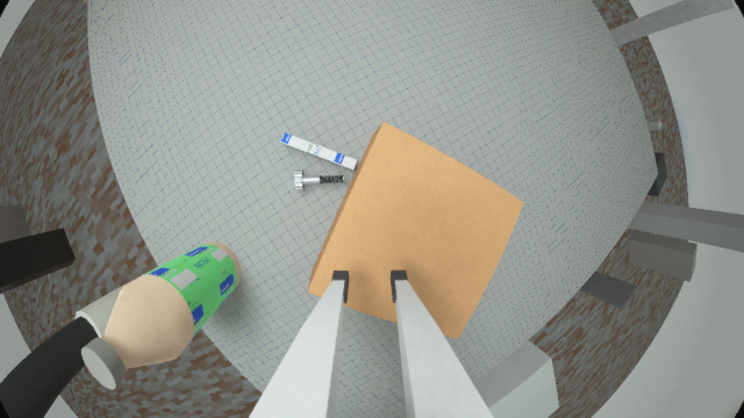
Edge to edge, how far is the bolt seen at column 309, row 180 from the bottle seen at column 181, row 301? 4.2 inches.
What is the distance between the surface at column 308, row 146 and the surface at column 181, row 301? 7.1 inches.
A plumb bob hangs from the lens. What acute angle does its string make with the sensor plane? 80°.
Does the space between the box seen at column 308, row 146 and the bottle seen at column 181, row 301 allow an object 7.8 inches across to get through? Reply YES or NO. NO.
